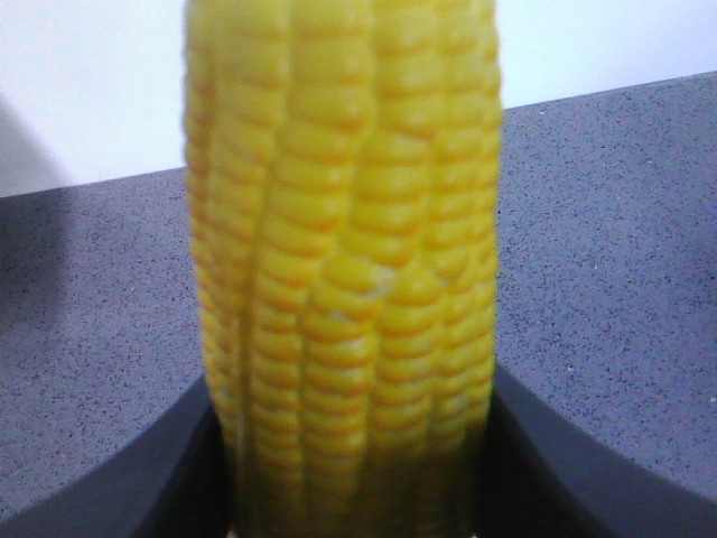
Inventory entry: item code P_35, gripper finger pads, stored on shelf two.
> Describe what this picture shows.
A close-up of a yellow ear of corn at the dark gripper fingers, with a dark grey speckled surface and a pale area behind it.
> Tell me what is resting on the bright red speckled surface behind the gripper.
The speckled surface is dark grey, not red.
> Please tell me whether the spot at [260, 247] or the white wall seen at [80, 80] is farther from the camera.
white wall seen at [80, 80]
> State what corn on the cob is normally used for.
It is normally cooked and eaten as food.
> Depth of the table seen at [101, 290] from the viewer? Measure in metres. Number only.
0.492
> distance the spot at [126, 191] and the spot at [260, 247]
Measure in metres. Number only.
0.501
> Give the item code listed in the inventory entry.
The item code listed is P_35.
